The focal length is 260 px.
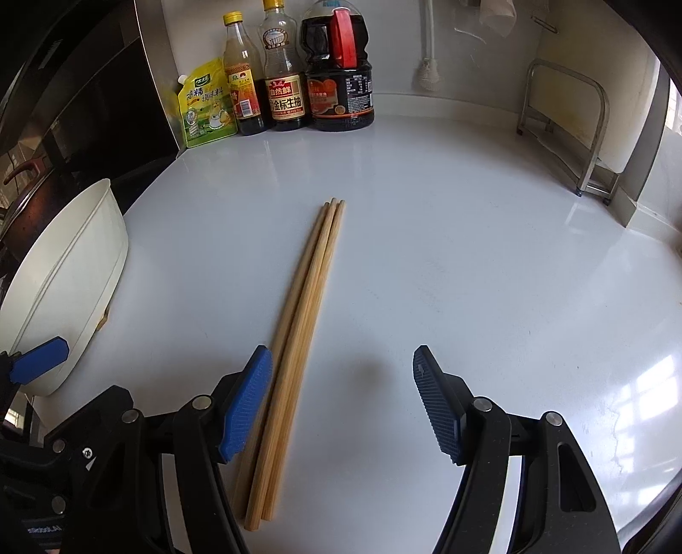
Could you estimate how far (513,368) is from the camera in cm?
12.7

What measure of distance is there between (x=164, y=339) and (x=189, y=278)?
0.057m

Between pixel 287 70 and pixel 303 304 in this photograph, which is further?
pixel 287 70

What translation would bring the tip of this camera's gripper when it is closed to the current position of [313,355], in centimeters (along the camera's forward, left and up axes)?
(1.7, 1.8, 0.0)

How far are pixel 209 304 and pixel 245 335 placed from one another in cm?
4.4

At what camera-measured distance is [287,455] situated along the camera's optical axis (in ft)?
0.373

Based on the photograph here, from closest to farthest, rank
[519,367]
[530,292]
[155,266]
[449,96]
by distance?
[519,367] → [530,292] → [155,266] → [449,96]

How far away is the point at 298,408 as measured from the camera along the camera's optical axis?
0.129 meters

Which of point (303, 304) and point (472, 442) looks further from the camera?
point (303, 304)

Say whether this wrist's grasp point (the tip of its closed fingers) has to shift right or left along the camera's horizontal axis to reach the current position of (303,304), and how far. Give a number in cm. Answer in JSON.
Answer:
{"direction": "left", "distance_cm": 2.4}

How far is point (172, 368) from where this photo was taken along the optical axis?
14.5 centimetres

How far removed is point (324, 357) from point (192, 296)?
0.118 meters

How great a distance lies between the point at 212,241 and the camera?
0.217 meters

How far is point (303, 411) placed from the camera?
128 mm

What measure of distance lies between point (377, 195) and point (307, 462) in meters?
0.218

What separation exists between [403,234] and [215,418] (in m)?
0.177

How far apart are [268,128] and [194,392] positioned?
0.440 m

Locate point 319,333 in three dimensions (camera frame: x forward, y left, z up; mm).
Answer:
(155, 14, -25)

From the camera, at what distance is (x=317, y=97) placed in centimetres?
30.7

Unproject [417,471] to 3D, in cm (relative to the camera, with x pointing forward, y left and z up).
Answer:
(10.3, -3.7, -8.9)

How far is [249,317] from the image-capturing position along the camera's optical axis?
0.542 feet

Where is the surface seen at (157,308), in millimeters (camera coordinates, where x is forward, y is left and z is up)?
(178, 154, -14)

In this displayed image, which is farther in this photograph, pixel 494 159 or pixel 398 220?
pixel 494 159

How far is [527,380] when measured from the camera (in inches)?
4.77

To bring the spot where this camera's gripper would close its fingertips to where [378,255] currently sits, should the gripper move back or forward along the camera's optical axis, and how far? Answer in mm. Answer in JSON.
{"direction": "forward", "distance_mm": 58}

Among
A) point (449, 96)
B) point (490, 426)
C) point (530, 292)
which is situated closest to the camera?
point (490, 426)

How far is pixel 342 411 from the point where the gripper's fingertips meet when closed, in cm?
2.6
